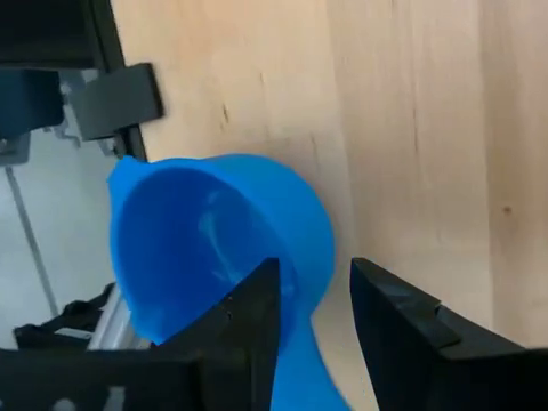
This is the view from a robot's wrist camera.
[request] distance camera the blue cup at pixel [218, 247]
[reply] 169 millimeters
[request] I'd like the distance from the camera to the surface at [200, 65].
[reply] 159 millimeters
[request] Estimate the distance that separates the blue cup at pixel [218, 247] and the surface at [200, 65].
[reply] 79 millimeters
